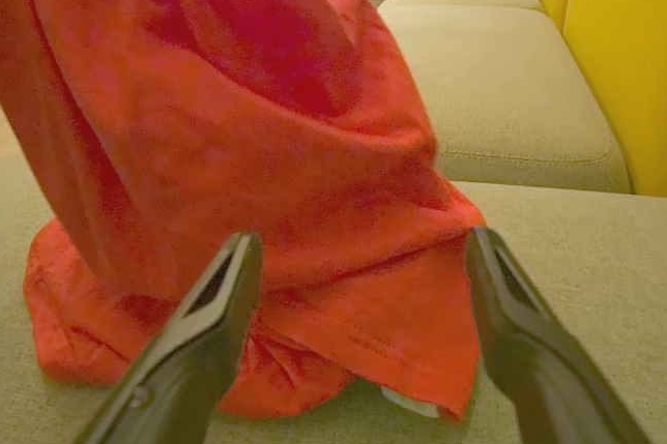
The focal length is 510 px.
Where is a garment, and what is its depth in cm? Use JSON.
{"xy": [187, 87], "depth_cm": 19.8}
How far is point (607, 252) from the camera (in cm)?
34.1
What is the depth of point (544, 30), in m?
1.20
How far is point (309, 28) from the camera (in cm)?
21.5
